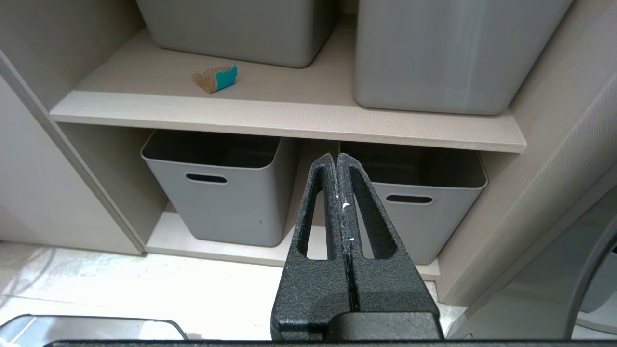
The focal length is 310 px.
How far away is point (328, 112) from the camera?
0.480 meters

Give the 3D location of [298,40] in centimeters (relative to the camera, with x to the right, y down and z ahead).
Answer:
(-1.7, -22.2, 52.3)

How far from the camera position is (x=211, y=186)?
599mm

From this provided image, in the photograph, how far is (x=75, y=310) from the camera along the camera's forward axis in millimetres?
700

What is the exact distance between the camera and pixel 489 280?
23.60 inches

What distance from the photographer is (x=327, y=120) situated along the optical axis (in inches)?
18.39

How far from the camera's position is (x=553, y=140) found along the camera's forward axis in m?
0.381

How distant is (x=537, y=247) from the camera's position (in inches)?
17.53

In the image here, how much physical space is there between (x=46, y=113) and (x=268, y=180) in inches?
14.20

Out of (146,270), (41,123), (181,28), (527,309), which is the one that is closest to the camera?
(527,309)

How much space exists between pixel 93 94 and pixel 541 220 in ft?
2.373

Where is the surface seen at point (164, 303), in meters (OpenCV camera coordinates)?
(-0.331, 0.301, 0.713)

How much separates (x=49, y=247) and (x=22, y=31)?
60.1 centimetres

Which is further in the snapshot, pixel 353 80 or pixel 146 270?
pixel 146 270

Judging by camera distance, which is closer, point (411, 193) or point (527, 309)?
point (527, 309)

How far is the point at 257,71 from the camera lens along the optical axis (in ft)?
1.847

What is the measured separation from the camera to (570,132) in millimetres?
356

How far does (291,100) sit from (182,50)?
0.266 m

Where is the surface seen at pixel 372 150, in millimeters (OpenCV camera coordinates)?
(171, -59, 834)

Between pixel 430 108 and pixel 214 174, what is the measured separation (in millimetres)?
379

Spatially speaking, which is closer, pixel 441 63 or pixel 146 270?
pixel 441 63

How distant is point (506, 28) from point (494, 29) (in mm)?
13

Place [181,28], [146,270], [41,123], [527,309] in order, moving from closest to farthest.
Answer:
[527,309] → [41,123] → [181,28] → [146,270]
